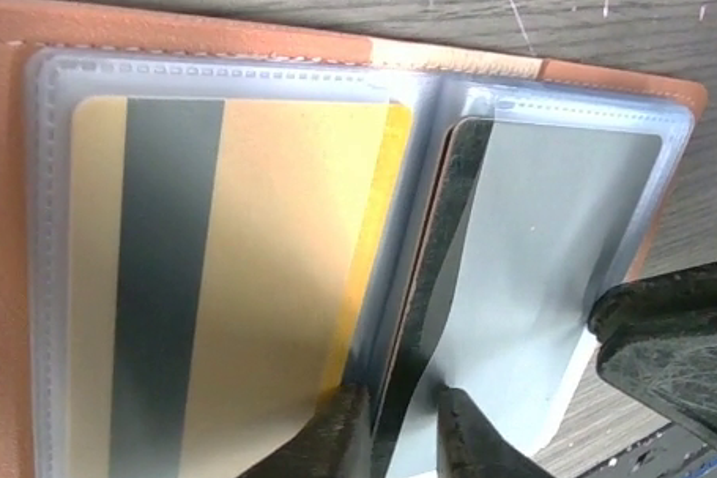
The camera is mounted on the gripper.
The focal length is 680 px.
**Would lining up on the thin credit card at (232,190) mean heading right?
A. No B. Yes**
A

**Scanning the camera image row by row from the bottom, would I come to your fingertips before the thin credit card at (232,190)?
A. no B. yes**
B

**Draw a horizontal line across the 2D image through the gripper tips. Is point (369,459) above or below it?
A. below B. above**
A

